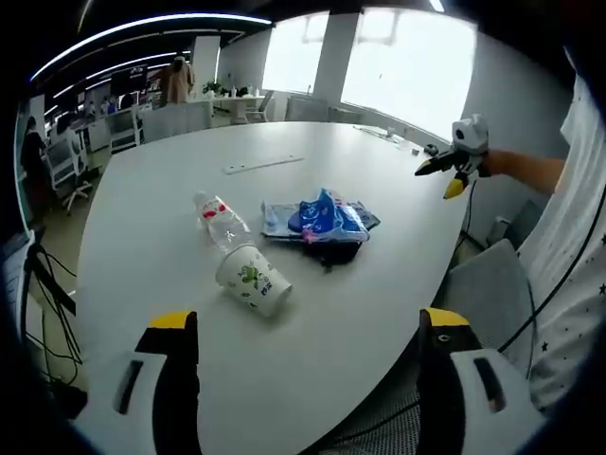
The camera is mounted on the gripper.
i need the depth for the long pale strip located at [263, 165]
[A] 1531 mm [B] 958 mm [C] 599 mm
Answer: C
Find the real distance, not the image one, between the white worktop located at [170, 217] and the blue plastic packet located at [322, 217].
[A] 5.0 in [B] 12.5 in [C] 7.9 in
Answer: B
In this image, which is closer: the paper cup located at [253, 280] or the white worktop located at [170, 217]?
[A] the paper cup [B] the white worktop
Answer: A
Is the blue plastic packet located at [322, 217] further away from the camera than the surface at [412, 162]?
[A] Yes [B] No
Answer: B
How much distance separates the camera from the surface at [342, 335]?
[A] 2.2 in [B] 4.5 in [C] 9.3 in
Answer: C
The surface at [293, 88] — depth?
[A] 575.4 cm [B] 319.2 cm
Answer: B
